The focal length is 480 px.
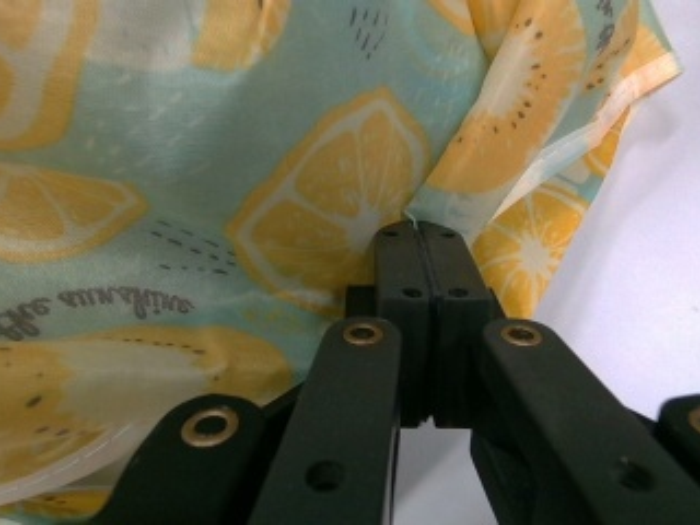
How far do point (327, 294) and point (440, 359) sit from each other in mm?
40

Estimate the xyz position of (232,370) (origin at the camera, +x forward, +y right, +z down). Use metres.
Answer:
(0.101, -0.024, 0.023)

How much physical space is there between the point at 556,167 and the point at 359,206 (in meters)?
0.06

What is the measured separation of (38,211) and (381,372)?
66 mm

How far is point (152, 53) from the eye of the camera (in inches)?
3.10

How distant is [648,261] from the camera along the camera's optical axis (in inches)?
5.46

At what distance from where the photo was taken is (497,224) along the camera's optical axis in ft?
0.43

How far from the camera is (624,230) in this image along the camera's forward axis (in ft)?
0.47

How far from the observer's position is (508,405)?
0.06 meters

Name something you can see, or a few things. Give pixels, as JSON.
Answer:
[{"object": "fabric", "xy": [250, 197]}]

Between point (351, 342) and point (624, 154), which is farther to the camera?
point (624, 154)

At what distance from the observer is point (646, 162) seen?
6.01 inches

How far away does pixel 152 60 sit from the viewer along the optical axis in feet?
0.26

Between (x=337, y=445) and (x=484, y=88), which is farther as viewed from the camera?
(x=484, y=88)

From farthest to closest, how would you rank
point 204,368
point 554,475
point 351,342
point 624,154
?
1. point 624,154
2. point 204,368
3. point 351,342
4. point 554,475

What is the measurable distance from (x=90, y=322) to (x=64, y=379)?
0.036ft

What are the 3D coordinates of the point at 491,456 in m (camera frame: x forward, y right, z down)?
(0.077, 0.023, 0.032)

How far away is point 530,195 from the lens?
0.441 ft
